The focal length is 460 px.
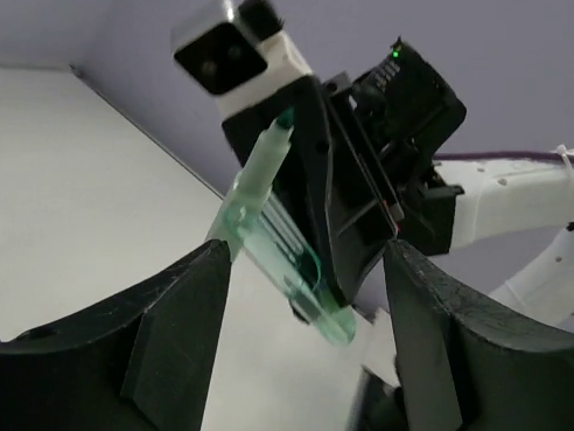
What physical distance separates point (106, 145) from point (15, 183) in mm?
194

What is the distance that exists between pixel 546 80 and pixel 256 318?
54.3 centimetres

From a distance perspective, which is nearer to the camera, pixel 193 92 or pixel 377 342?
pixel 377 342

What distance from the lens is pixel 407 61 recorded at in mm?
300

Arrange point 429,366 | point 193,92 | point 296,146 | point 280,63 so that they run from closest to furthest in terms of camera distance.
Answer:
point 429,366 → point 296,146 → point 280,63 → point 193,92

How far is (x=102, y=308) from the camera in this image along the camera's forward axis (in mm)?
93

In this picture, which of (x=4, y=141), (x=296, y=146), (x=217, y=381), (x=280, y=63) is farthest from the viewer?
(x=4, y=141)

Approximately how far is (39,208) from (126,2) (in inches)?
19.35

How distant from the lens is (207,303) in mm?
126

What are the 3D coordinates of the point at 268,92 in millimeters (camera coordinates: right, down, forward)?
(-10, -70, 260)

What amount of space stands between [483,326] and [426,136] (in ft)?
0.86

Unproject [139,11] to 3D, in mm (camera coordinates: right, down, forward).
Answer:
(-267, -370, 830)

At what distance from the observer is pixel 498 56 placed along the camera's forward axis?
655mm

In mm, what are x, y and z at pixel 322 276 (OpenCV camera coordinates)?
(15, 25, 189)

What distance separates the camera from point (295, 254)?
0.18 metres

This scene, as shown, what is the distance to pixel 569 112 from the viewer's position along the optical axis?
643 millimetres

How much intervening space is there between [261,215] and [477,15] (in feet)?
2.11

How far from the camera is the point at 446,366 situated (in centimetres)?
7.5

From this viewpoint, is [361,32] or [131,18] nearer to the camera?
[361,32]

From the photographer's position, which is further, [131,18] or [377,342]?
[131,18]

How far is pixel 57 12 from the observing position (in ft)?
2.48

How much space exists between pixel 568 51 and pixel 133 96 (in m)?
0.74

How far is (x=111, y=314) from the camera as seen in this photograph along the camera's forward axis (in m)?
0.09
